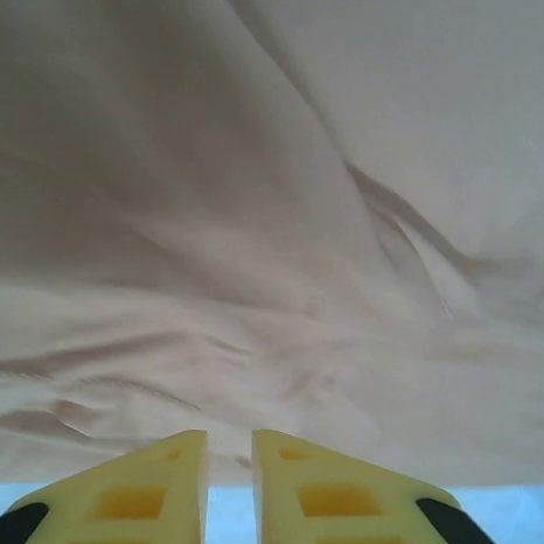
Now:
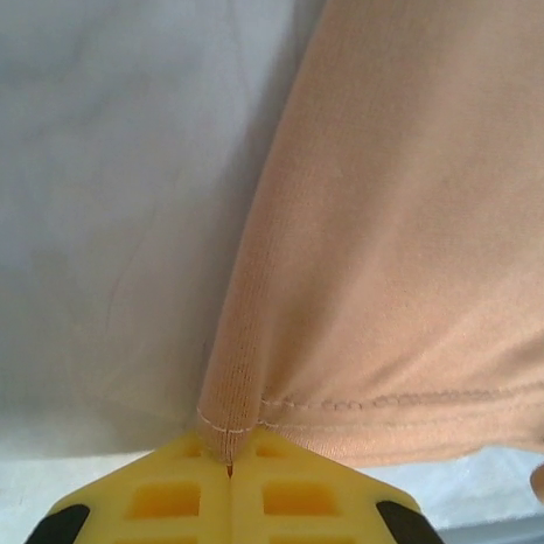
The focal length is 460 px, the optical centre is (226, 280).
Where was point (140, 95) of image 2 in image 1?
[139, 398]
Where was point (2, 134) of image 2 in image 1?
[91, 409]
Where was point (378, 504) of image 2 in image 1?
on the gripper
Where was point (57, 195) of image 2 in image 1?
[102, 426]
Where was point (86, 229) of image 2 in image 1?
[109, 436]
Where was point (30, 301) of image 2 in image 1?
[78, 461]
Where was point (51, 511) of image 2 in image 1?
on the gripper
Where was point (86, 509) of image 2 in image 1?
on the gripper
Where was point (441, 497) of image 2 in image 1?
out of view
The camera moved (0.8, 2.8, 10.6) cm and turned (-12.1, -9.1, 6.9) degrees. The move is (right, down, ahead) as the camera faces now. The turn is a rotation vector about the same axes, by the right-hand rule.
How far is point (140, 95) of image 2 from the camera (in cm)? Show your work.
Match in image 1: (139, 398)
Lens distortion: small
Corrected for the turn = (139, 398) rotated by (12.1, 9.1, -6.9) degrees = (223, 302)
Disparity in y = 302 - 95 = 207 px
Pixels from centre = 302 - 280 = 22 px
Depth = (focal length · move down - pixels from centre · move ahead) / disparity = (460 · 2.8 - 22 · 10.6) / 207 = (1288 - 233.2) / 207 = 1054.8 / 207 = 5.1 cm
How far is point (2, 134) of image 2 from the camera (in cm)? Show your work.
Match in image 1: (91, 409)
Lens distortion: small
Corrected for the turn = (91, 409) rotated by (12.1, 9.1, -6.9) degrees = (181, 316)
Disparity in y = 316 - 134 = 182 px
Pixels from centre = 316 - 280 = 36 px
Depth = (focal length · move down - pixels from centre · move ahead) / disparity = (460 · 2.8 - 36 · 10.6) / 182 = (1288 - 381.6) / 182 = 906.4 / 182 = 5.0 cm
